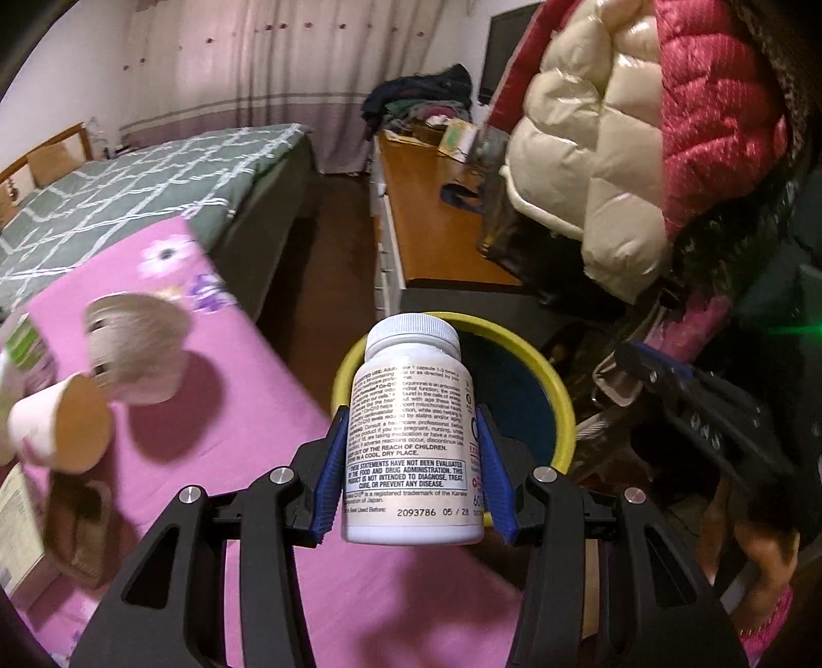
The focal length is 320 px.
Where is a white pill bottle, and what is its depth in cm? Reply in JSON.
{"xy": [412, 455], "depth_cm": 8.3}
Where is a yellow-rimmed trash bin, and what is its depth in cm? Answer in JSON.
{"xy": [526, 397], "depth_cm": 34.3}
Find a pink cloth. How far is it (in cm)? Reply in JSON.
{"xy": [378, 606], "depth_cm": 12.3}
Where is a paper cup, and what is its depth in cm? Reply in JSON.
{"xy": [155, 374], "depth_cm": 14.5}
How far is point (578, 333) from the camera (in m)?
0.608
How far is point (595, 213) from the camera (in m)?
0.298
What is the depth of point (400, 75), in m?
2.021
